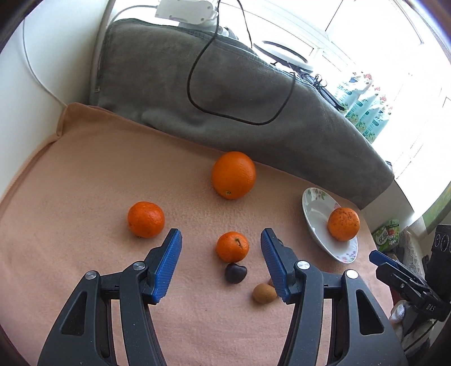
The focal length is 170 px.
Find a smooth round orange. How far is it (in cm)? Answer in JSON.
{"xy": [234, 171], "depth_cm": 23.0}
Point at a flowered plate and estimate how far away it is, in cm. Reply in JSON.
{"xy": [318, 205], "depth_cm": 33.5}
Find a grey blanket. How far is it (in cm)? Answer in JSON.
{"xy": [146, 61], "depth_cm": 20.4}
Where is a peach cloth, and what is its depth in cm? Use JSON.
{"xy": [86, 233], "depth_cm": 13.7}
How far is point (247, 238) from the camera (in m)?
0.22
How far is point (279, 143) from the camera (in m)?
0.29
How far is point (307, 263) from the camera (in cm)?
7.5
